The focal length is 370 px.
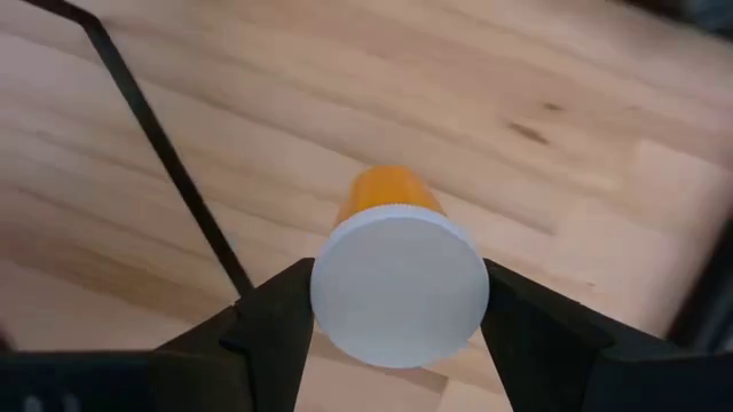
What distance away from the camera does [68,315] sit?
25.1cm

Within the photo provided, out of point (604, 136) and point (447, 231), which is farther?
point (604, 136)

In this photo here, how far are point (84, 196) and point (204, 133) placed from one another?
0.091 meters

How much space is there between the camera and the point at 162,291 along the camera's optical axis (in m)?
0.245

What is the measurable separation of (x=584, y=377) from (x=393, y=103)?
0.598 ft

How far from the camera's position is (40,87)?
8.90 inches

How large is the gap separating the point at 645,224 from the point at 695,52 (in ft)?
0.329

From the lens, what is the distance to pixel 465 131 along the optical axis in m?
0.219

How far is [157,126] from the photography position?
227mm

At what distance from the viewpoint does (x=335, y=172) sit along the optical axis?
227mm

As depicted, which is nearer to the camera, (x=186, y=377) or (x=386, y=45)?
(x=186, y=377)

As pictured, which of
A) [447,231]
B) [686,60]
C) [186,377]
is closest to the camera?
[186,377]

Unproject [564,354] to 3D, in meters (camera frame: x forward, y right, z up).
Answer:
(0.066, 0.036, -0.026)

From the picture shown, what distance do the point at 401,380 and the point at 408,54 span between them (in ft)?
0.679

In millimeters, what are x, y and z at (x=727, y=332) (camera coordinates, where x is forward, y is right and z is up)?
(218, 216, -74)

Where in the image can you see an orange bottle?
(389, 197)

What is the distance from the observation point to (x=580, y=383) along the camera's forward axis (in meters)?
0.062

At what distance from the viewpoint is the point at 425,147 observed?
0.727 ft
